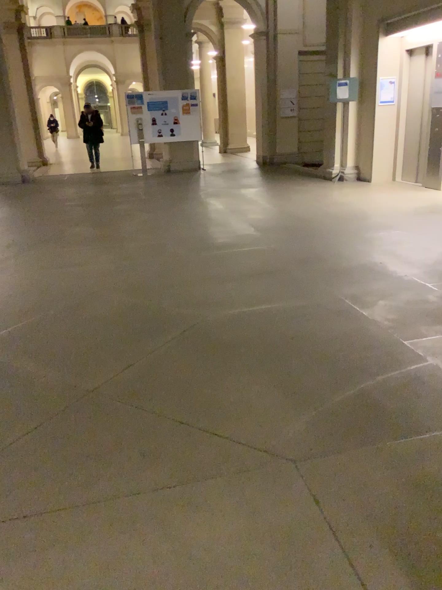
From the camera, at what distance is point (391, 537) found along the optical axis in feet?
5.28

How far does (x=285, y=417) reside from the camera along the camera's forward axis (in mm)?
2270

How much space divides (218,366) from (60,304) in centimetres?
165

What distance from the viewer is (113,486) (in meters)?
1.90

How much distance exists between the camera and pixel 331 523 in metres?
1.68

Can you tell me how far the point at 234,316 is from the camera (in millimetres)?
3447

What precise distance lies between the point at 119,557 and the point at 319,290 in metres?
2.64

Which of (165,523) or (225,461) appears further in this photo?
(225,461)

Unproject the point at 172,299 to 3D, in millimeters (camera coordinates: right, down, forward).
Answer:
(-370, 86, 3807)

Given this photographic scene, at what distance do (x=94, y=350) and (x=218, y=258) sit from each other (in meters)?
2.05

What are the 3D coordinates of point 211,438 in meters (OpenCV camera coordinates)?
(-0.04, 0.66, 2.16)

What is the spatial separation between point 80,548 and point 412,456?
1302mm

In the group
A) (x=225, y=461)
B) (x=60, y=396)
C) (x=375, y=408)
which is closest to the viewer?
(x=225, y=461)

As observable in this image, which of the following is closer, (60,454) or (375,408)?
(60,454)

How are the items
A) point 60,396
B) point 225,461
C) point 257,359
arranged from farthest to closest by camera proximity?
point 257,359 > point 60,396 > point 225,461

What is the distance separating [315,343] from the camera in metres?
2.97

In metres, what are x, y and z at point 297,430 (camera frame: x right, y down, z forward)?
(0.34, 0.63, 2.17)

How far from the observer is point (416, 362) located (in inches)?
106

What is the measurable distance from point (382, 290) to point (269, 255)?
1.34m

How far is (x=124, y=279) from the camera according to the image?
4332 mm

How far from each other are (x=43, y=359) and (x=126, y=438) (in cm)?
103

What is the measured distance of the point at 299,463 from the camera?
1.97 m
